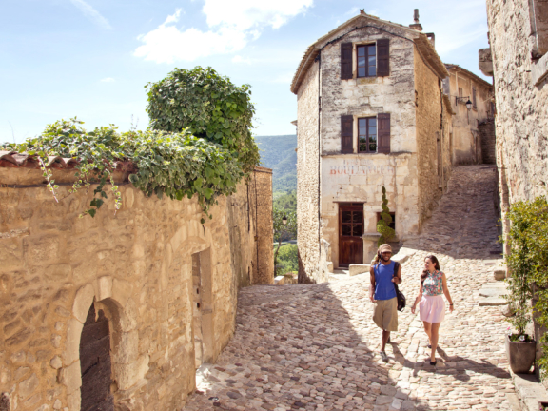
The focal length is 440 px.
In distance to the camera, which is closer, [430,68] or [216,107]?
[216,107]

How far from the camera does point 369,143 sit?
580 inches

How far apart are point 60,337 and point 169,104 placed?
485cm

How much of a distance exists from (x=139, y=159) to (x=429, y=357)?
4.81 metres

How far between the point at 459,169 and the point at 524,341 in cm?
1972

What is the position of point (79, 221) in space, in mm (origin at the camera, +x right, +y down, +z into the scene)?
(-1574, 127, 3647)

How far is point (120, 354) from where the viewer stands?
429cm

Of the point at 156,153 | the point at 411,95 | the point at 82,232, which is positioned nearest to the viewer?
the point at 82,232

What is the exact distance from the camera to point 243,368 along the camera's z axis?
6257 mm

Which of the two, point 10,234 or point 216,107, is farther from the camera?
point 216,107

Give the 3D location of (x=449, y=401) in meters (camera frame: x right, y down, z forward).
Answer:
(2.04, 2.28, 4.99)

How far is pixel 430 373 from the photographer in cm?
576

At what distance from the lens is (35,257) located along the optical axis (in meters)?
3.26

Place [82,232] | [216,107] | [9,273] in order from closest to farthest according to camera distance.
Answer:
[9,273] → [82,232] → [216,107]

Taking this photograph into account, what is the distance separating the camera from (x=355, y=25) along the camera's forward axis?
14.4 metres

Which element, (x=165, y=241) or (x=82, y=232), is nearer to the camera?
(x=82, y=232)

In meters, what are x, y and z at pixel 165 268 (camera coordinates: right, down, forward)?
(-1.21, 0.70, 4.96)

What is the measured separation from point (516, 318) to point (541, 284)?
1165mm

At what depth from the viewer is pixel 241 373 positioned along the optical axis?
6.11m

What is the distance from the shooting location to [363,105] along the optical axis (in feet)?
47.9

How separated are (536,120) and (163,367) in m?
4.92

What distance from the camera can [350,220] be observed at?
15.0m

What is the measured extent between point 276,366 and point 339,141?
385 inches
